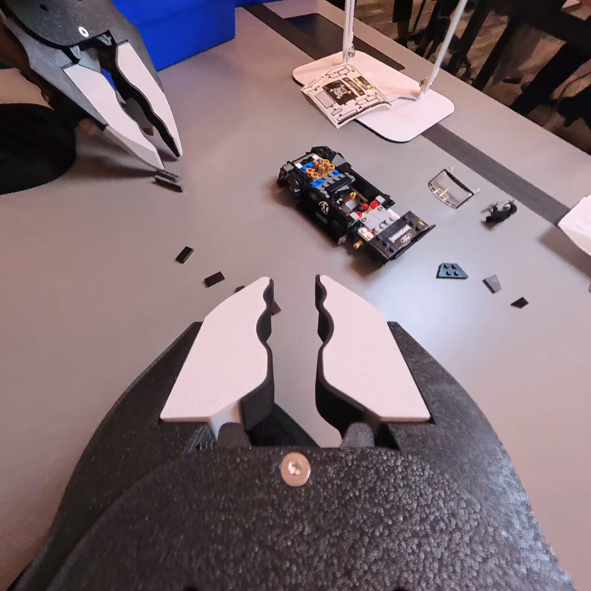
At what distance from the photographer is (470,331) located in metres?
0.222

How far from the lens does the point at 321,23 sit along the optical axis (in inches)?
19.56

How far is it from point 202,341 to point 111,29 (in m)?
0.304

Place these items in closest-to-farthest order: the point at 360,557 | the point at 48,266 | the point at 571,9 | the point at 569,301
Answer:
the point at 360,557, the point at 48,266, the point at 569,301, the point at 571,9

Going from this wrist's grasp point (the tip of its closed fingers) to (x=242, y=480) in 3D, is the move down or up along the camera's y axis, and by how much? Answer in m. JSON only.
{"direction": "down", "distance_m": 0.044}

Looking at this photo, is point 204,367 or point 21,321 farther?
point 21,321

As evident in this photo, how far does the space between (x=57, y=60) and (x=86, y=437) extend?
0.282 metres

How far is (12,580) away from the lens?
132 mm

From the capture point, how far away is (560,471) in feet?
0.585

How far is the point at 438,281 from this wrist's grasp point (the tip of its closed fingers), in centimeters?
17.2

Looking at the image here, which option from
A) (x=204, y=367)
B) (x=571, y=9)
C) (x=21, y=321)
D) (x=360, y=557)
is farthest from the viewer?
(x=571, y=9)

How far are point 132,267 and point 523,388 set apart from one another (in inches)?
13.68

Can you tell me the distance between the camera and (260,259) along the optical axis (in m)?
0.238

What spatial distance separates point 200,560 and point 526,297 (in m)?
0.320

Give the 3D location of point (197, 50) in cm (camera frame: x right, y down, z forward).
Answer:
(-15.6, -39.2, 39.6)

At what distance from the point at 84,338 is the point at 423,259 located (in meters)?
0.309

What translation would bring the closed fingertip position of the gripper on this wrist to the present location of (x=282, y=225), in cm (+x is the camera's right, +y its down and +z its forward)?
(-1.4, -6.5, 11.4)

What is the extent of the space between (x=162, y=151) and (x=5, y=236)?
0.563 ft

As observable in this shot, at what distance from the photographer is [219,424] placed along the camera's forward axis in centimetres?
6.3

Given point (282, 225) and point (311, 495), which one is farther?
point (282, 225)

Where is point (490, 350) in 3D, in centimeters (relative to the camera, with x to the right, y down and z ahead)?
(16.9, 4.8, 21.5)

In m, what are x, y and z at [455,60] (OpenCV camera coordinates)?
(0.953, -1.398, 1.477)

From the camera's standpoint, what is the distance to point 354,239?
246 mm

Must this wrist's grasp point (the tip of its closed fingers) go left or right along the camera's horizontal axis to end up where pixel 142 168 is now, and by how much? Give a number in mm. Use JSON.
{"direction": "left", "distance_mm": 171}

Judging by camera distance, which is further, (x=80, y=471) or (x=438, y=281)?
(x=438, y=281)

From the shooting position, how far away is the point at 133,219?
0.805 ft

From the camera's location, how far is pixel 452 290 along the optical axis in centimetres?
24.0
